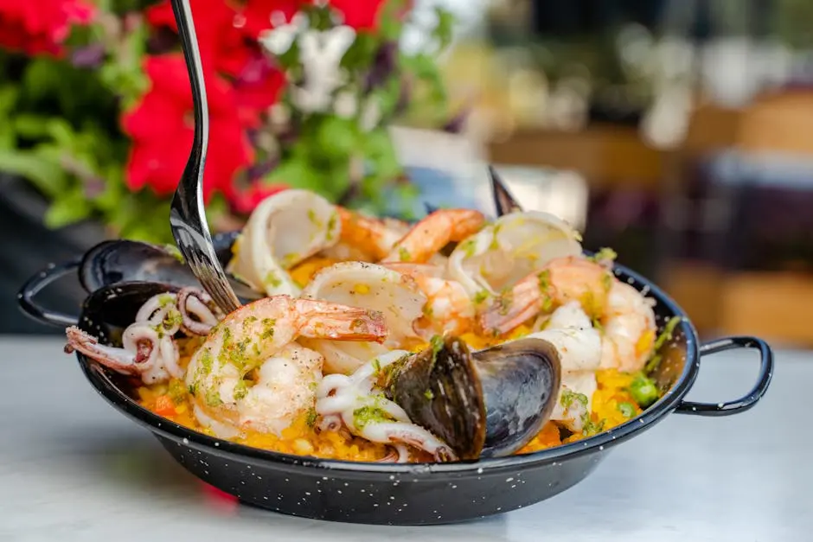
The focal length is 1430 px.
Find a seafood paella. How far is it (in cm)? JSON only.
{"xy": [394, 337], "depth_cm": 51.9}
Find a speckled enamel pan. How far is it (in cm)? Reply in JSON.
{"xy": [413, 479], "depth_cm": 43.4}
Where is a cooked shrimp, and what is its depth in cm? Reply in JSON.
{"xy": [269, 361], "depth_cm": 47.4}
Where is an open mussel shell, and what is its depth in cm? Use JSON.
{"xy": [150, 265], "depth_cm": 55.3}
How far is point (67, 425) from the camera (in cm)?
56.3
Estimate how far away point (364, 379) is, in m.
0.470
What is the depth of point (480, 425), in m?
0.432
